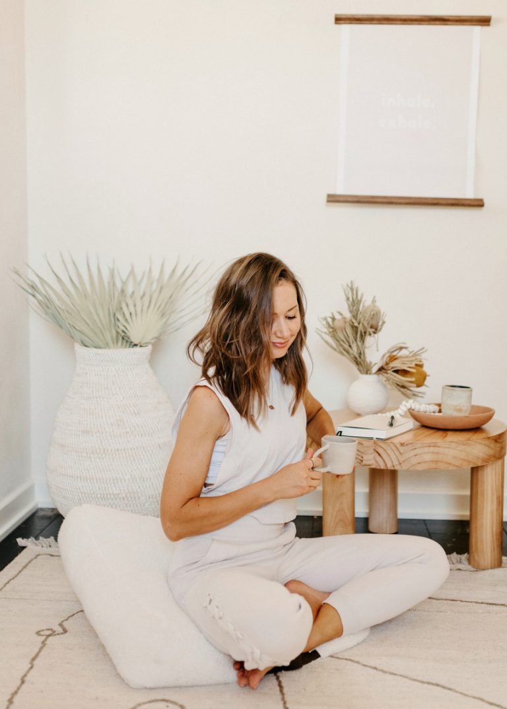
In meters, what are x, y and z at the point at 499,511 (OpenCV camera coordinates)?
(0.79, 0.51, 2.31)

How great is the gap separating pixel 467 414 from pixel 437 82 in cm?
128

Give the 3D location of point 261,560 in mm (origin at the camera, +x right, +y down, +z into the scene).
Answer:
(20, 499, 1729)

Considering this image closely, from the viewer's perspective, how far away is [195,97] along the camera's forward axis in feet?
9.09

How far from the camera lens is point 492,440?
222 centimetres

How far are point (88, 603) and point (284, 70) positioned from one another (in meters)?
2.04

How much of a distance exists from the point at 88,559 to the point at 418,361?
131 cm

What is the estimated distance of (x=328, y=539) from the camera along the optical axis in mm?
1908

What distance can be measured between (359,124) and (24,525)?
1989mm

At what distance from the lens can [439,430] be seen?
235 centimetres

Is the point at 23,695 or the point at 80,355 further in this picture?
the point at 80,355

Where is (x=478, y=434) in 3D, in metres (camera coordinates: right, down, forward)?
(0.71, 0.25, 2.26)

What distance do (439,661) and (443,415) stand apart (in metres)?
0.85

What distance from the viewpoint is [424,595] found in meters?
1.78

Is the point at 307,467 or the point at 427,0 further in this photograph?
the point at 427,0

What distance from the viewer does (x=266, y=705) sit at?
1505 millimetres

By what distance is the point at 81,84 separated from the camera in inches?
110

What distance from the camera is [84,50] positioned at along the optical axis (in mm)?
2770

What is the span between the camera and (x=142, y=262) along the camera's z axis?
9.35 feet

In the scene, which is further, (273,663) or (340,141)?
(340,141)

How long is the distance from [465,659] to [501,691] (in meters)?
0.15
